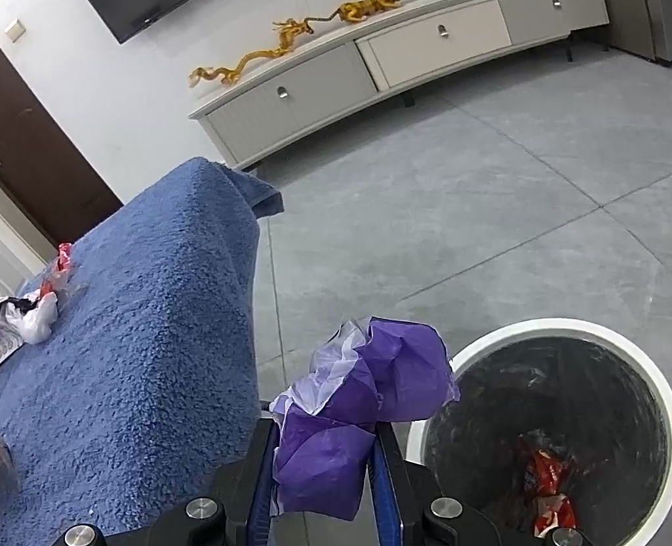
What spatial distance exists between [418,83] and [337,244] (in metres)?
0.80

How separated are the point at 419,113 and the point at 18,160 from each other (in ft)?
8.09

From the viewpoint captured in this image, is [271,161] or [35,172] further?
[35,172]

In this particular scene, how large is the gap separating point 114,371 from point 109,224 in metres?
0.35

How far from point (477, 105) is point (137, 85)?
4.496ft

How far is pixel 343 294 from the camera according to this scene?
0.92 metres

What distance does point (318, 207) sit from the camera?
1.26 m

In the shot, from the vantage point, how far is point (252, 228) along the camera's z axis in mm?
482

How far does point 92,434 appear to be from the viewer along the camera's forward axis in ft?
0.64

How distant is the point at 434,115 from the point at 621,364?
1317mm

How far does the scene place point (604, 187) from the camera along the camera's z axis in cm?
80.6

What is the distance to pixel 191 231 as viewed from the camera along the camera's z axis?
1.156ft

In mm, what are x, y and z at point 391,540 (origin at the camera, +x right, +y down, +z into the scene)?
(12, 53, 68)

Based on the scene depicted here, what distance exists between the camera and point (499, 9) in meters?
1.24

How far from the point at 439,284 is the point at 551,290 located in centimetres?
23.1

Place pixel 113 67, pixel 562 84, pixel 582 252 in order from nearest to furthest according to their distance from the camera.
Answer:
pixel 582 252 < pixel 562 84 < pixel 113 67

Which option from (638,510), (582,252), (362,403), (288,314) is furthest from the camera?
(288,314)

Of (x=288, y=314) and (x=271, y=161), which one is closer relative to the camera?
(x=288, y=314)

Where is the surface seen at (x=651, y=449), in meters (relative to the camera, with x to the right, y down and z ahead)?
(0.284, 0.143, 0.252)

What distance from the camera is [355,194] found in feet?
4.01

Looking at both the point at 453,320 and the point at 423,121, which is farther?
the point at 423,121

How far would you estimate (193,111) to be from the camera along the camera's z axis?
1349 millimetres

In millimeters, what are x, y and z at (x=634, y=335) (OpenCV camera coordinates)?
(504, 84, 539)
